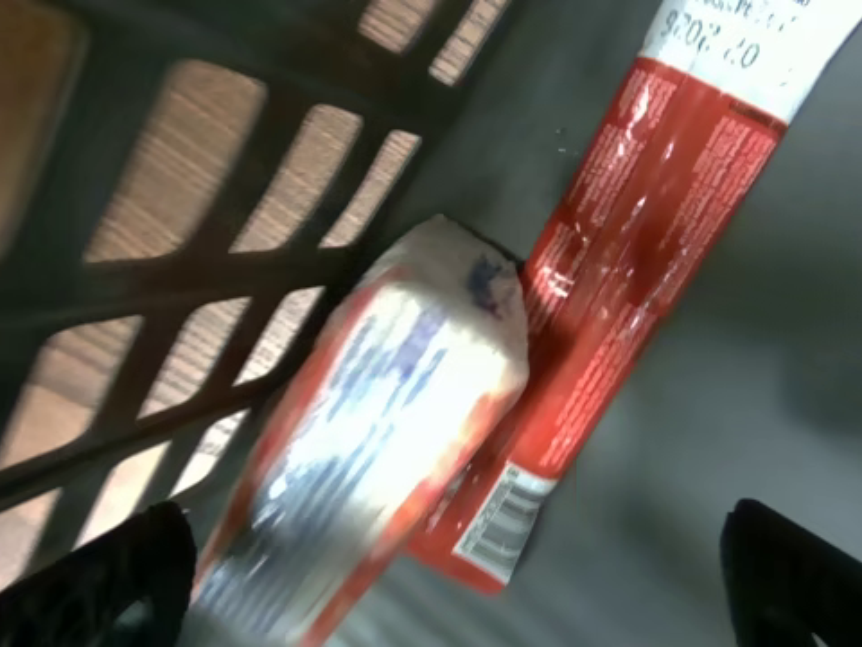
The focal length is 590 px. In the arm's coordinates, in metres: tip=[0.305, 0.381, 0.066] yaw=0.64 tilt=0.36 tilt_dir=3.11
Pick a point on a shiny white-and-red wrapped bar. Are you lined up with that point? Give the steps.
Shiny white-and-red wrapped bar: pixel (378, 432)
Spot straight below the gripper: (495, 452)
Offset right in the image: about -0.011 m
Offset up in the image: about 0.018 m
Image right, in the arm's axes = (cos(yaw), sin(yaw)) = (cos(0.64), sin(0.64)) = (0.802, 0.597)
Image up, in the arm's axes = (-sin(yaw), cos(yaw)) = (-0.597, 0.802)
Move = offset right * image right + offset up * image up = -0.011 * (0.802, 0.597) + 0.018 * (-0.597, 0.802) = (-0.020, 0.008) m
New position = tip + move = (0.305, 0.381) + (-0.020, 0.008) = (0.285, 0.389) m
Length of the move = sqrt((-0.020)^2 + 0.008^2) = 0.022 m
Lined up (within 0.02 m)? 0.022 >= 0.02, so no
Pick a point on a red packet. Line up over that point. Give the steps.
Red packet: pixel (656, 234)
Spot straight below the gripper: (495, 452)
Offset right in the image: about 0.028 m
Offset up in the image: about 0.046 m
Image right, in the arm's axes = (cos(yaw), sin(yaw)) = (cos(0.64), sin(0.64)) = (0.802, 0.597)
Image up, in the arm's axes = (-sin(yaw), cos(yaw)) = (-0.597, 0.802)
Move = offset right * image right + offset up * image up = 0.028 * (0.802, 0.597) + 0.046 * (-0.597, 0.802) = (-0.005, 0.054) m
New position = tip + move = (0.305, 0.381) + (-0.005, 0.054) = (0.300, 0.435) m
Length of the move = sqrt((-0.005)^2 + 0.054^2) = 0.054 m
Lined up already (within 0.02 m)? 0.054 >= 0.02, so no
